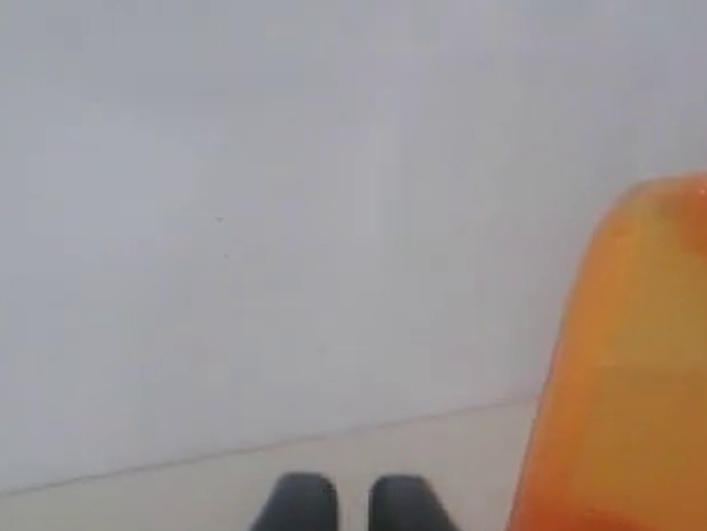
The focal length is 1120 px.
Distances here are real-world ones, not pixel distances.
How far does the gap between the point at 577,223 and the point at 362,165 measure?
0.367 ft

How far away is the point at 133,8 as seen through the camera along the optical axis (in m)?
0.356

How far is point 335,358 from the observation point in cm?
47.5

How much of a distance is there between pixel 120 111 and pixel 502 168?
15.7 centimetres

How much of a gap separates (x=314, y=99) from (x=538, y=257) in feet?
0.455

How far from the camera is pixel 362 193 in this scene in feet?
1.415

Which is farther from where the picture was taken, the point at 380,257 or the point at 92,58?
the point at 380,257

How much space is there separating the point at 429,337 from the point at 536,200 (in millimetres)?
76

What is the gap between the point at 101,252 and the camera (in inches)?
15.74

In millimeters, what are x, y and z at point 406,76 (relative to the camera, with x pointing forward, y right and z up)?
(409, 19, 68)

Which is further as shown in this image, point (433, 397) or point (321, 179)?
point (433, 397)

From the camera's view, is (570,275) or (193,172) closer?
(193,172)

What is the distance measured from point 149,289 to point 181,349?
0.033 meters

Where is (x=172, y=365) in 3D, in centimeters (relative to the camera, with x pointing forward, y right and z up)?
(44.2, -7.1, -3.9)

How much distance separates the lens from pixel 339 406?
1.615 feet

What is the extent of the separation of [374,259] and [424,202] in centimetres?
3.1

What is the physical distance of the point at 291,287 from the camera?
445 millimetres

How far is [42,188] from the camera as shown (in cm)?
37.8

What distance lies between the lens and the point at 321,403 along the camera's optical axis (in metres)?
0.487

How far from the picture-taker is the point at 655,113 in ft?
1.525

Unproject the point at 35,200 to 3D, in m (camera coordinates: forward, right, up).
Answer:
(0.379, -0.106, 0.022)
